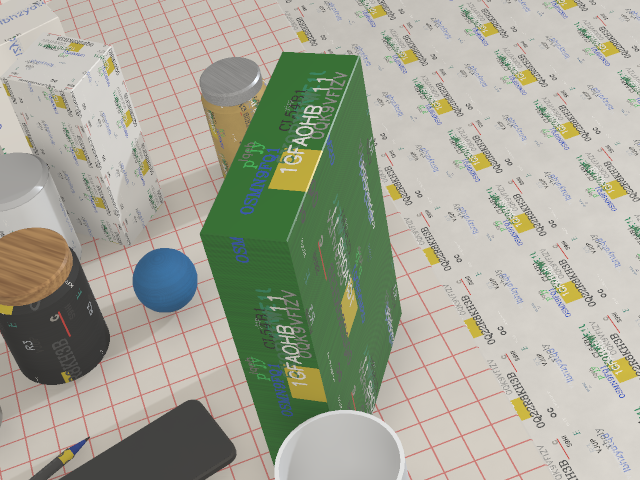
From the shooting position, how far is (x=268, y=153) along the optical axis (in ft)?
2.600

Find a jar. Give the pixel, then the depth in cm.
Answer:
[48,308], 98.1 cm

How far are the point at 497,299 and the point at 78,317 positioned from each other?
123.3 centimetres

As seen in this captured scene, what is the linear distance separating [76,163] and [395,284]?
30.7cm

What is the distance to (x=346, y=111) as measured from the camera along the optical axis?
0.830 metres

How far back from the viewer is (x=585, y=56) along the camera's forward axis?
2548 millimetres

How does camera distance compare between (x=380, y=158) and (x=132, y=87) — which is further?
(x=380, y=158)

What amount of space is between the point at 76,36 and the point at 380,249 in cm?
60.6

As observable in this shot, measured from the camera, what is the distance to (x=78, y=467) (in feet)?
3.207

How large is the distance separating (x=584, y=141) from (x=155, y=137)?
51.43 inches

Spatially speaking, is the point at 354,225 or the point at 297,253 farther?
the point at 354,225

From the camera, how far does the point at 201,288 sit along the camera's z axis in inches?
43.43

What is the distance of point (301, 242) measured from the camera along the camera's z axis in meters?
0.762

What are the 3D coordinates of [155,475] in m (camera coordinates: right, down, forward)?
(-0.128, 0.184, 0.961)

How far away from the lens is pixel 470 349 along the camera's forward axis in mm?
1009

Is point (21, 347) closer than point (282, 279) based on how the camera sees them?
No

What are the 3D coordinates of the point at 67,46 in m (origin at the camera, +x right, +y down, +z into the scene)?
(-0.219, -0.168, 1.066)

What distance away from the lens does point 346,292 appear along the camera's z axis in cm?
87.2
